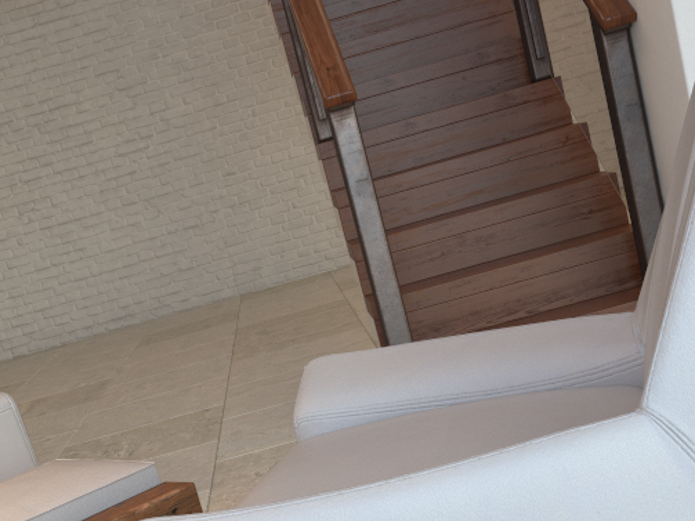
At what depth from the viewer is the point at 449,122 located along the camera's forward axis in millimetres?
4947

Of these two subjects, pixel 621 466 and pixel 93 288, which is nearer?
pixel 621 466

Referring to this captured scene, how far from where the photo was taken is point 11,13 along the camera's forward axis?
9.18 metres

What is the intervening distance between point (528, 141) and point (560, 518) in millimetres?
3490

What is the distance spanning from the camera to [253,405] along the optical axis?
15.8 feet

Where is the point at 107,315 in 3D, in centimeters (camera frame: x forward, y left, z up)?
(938, 187, -43)

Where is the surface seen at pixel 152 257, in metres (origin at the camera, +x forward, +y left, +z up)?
(9.37, 1.50, 0.02)

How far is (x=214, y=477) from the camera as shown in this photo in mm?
3788

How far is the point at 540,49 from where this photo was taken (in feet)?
16.3

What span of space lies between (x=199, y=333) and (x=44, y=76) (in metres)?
2.72

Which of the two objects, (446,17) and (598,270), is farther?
(446,17)

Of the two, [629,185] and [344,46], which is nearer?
[629,185]

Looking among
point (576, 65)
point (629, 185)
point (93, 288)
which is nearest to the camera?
point (629, 185)

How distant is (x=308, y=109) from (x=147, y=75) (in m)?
4.40

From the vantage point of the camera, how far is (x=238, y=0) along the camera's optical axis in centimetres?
928

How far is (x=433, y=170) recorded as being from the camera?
4704mm

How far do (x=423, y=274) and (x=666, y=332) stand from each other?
3.09 m

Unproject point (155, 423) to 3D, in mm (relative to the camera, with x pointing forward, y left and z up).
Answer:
(4992, 806, -679)

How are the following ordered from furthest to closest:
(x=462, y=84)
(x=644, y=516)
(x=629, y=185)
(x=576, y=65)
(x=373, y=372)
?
1. (x=462, y=84)
2. (x=576, y=65)
3. (x=629, y=185)
4. (x=373, y=372)
5. (x=644, y=516)

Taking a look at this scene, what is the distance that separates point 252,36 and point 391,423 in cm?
755

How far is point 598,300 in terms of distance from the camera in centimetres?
421

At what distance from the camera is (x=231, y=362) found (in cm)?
614

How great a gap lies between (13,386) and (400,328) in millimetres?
4265
